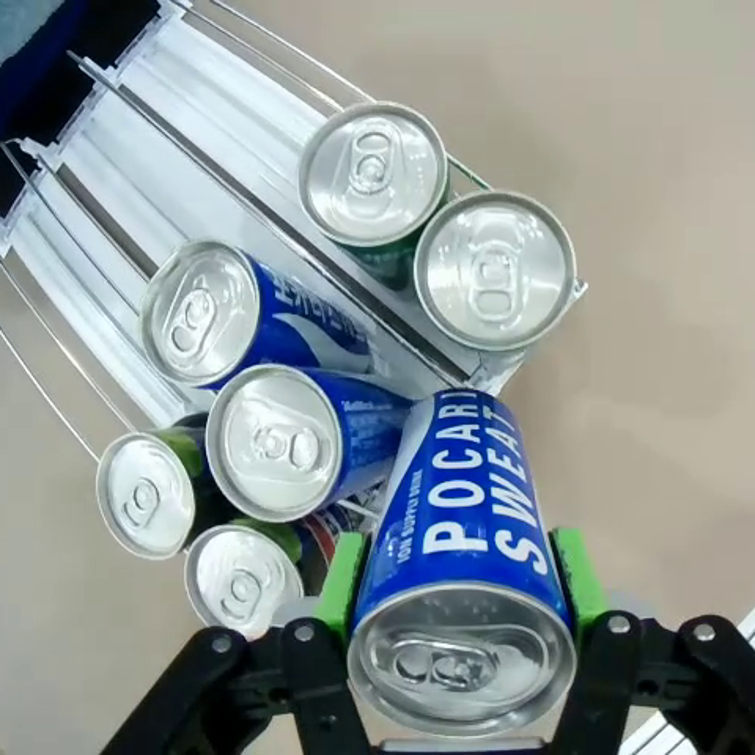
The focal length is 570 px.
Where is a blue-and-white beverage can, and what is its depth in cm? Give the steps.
Position in the image: (298, 439)
Edge pixels: (297, 518), (314, 370)
Apparent size = √((314 − 297)² + (518 − 370)²) = 149 px
Actual size ≈ 5.0 cm
Distance from the camera = focal length × actual size ÷ apparent size = 570 × 5.0 ÷ 149 = 19.1 cm
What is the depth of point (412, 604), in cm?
10.5
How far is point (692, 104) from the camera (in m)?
0.31
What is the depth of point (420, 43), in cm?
31.8
